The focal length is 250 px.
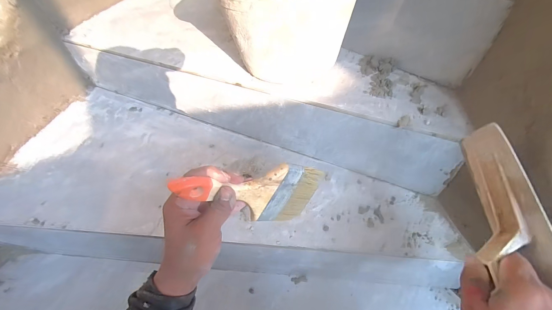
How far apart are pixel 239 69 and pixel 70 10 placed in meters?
0.594

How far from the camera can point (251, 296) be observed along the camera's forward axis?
0.540m

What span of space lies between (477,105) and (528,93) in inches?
3.17

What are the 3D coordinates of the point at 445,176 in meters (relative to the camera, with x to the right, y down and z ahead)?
(0.297, 0.039, 0.442)

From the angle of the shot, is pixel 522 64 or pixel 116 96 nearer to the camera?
pixel 522 64

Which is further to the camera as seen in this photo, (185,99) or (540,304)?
(185,99)

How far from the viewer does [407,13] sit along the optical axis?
0.442 metres

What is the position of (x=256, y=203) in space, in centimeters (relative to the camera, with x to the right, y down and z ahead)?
(-2.6, 6.5, 33.8)

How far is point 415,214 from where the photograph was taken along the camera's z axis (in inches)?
18.44

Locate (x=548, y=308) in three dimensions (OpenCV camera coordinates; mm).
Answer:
(222, 125, 205)

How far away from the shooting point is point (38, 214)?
520mm

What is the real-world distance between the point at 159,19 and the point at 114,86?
0.238m

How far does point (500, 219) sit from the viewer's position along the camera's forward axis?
0.942 ft

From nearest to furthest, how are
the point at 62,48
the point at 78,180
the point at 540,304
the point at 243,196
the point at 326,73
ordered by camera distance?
the point at 540,304, the point at 243,196, the point at 326,73, the point at 78,180, the point at 62,48

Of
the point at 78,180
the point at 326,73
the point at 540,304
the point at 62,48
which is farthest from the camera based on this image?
the point at 62,48

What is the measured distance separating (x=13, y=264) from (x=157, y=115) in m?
0.488

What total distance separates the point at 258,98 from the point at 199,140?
0.655ft

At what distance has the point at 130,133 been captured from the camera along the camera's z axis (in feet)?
2.125

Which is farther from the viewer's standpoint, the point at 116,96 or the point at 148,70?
the point at 116,96

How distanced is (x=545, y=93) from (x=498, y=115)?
6.3 cm

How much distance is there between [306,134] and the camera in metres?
0.527

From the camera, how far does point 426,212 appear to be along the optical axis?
0.470m

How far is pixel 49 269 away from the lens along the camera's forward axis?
0.598m
